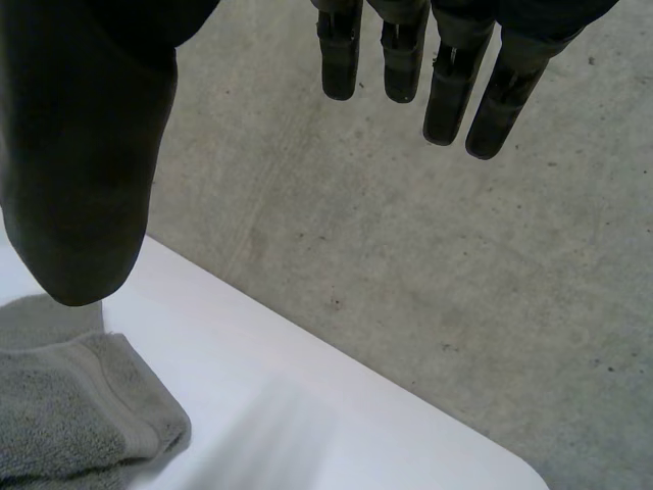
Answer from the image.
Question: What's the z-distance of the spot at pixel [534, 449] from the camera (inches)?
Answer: 26.7

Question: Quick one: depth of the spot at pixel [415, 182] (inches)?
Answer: 26.1

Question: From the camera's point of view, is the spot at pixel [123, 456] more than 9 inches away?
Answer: Yes.

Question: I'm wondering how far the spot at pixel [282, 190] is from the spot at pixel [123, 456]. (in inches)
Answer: 19.4

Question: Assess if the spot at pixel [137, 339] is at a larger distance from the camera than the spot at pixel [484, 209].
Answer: No.

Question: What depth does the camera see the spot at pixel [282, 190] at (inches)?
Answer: 28.3

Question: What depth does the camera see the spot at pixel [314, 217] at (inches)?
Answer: 28.0

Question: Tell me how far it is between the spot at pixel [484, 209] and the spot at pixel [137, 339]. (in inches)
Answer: 21.3

